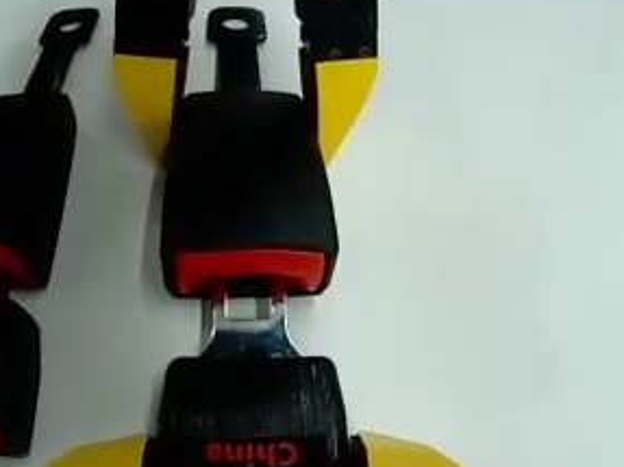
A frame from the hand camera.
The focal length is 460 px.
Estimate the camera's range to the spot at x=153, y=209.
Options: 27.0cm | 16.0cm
16.0cm
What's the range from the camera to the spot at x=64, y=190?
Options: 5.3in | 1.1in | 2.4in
5.3in
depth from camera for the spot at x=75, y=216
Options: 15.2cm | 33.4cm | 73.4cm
15.2cm
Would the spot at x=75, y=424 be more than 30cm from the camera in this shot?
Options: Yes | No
No
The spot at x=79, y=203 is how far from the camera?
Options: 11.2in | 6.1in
6.1in
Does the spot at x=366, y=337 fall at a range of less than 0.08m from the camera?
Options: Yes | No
No
